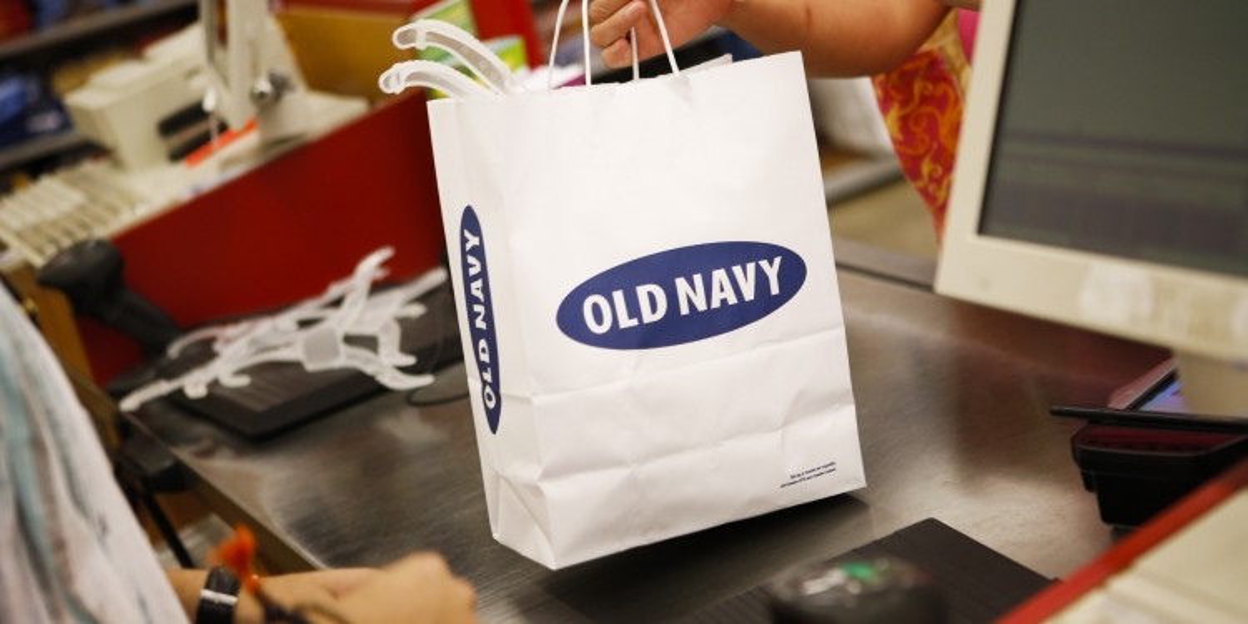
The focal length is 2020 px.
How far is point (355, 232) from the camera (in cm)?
242.1
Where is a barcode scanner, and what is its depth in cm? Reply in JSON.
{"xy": [107, 293], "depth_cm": 217.8}
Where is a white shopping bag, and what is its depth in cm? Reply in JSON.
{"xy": [644, 303], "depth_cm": 135.8}
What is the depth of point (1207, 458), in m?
1.253
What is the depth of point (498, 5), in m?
2.386
